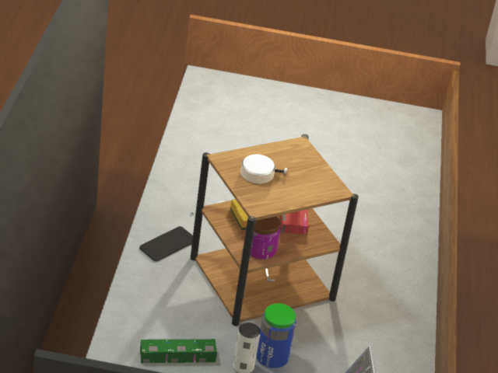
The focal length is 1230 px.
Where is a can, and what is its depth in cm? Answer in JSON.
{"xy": [247, 347], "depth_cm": 300.1}
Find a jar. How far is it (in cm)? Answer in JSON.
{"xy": [276, 336], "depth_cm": 301.4}
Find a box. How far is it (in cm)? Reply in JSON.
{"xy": [295, 222], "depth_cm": 322.1}
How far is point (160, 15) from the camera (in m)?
5.756
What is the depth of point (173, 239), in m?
3.422
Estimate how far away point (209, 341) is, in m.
3.084
